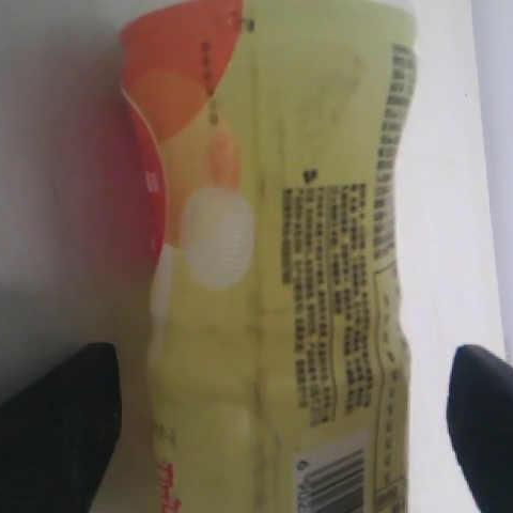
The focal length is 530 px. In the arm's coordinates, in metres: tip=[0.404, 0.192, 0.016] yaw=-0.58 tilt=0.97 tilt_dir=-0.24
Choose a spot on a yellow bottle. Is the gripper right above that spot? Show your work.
Yellow bottle: at (285, 268)
Spot straight below the gripper: (288, 383)
Offset right in the picture ~ -0.016 m
Offset up in the picture ~ 0.029 m
Picture right, in the arm's axes = (cos(yaw), sin(yaw)) = (cos(-0.58), sin(-0.58)) = (0.836, -0.548)
Picture up, in the arm's axes = (-sin(yaw), cos(yaw)) = (0.548, 0.836)
Move = offset right * picture right + offset up * picture up = -0.016 * (0.836, -0.548) + 0.029 * (0.548, 0.836) = (0.003, 0.033) m
New position = tip + move = (0.404, 0.192) + (0.003, 0.033) = (0.407, 0.225) m
Length of the move = sqrt(0.003**2 + 0.033**2) = 0.033 m
Lined up (within 0.02 m)? 0.033 >= 0.02, so no
